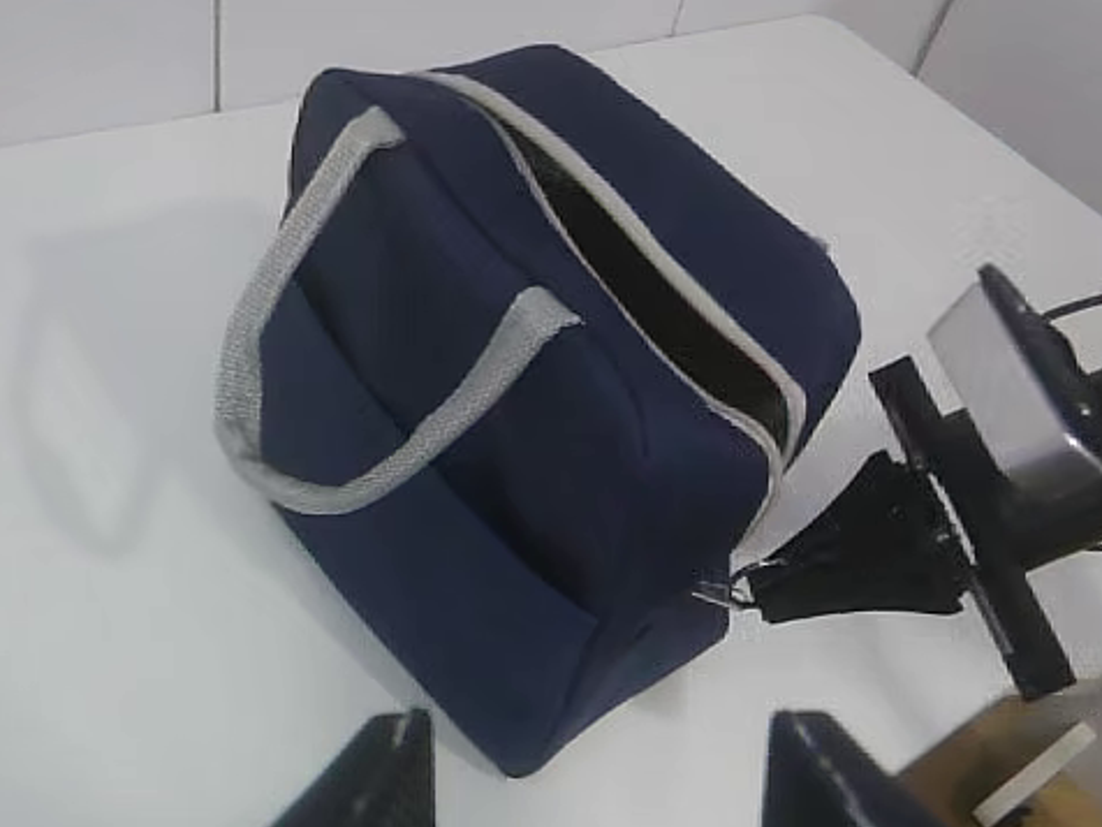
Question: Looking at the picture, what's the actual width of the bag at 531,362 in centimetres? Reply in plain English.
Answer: To fit around the bag at 531,362, the fingers should spread 20.1 centimeters.

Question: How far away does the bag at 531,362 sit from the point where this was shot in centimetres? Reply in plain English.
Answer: Measured from the camera, the bag at 531,362 is 37.7 centimeters away.

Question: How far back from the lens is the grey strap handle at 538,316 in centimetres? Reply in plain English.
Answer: The z-distance from the camera to the grey strap handle at 538,316 is 36.1 centimeters.

